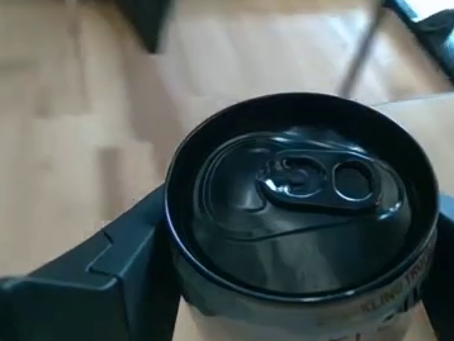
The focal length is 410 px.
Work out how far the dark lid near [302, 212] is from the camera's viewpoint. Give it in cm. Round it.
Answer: 8
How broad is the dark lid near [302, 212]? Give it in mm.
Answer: 41
